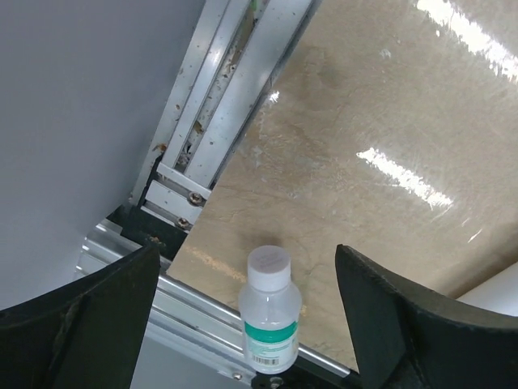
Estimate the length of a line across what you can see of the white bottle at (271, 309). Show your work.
Physical span ≈ 4.2 cm
Edges: (239, 309), (299, 309)
Span in pixels = 299 - 239 = 60 px
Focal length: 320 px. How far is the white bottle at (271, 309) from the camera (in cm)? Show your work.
Depth = focal length * physical span / span in pixels = 320 * 4.2 / 60 = 22.4 cm
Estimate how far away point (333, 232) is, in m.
0.218
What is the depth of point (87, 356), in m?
0.085
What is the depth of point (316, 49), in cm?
16.0
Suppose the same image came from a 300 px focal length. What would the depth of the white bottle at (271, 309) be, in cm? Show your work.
Depth = focal length * physical span / span in pixels = 300 * 4.2 / 60 = 21.0 cm
